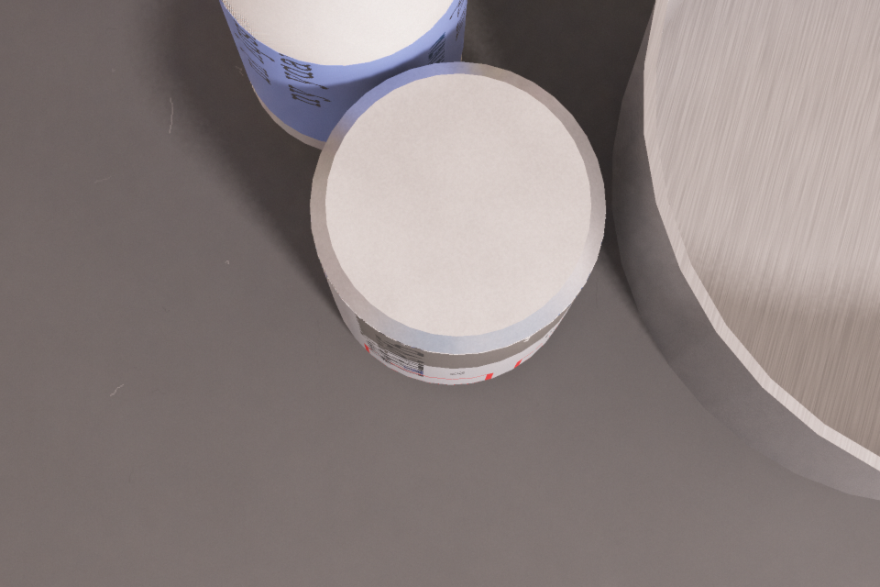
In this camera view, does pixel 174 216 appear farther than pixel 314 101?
Yes

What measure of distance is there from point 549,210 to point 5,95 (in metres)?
0.200

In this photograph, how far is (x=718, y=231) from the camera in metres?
0.599

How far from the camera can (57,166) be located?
0.604 m

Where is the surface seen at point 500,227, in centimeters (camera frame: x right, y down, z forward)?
(1.5, -1.6, 49.1)

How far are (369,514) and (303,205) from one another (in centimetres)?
9.5

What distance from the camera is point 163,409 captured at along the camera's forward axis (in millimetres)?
595

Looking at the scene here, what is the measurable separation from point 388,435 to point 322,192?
0.123 m

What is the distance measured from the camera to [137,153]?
0.605m

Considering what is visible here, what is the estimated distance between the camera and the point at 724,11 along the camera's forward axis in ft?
1.993

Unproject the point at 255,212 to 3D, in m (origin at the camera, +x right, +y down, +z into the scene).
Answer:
(-0.056, -0.025, 0.603)

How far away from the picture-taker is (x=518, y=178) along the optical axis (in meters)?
0.493

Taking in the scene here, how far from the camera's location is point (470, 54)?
23.98 inches

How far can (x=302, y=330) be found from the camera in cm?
59.9

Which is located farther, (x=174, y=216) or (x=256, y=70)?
(x=174, y=216)

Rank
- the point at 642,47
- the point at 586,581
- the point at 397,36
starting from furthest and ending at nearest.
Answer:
the point at 586,581
the point at 642,47
the point at 397,36

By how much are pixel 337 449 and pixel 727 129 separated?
153 mm

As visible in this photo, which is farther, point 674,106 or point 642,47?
point 674,106

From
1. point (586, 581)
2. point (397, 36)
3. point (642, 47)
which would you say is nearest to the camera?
point (397, 36)

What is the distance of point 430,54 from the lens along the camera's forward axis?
1.697 ft

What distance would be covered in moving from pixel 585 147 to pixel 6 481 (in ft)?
0.698

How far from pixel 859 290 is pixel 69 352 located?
23.9cm

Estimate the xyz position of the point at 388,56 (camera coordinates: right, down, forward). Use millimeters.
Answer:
(-13, -59, 491)
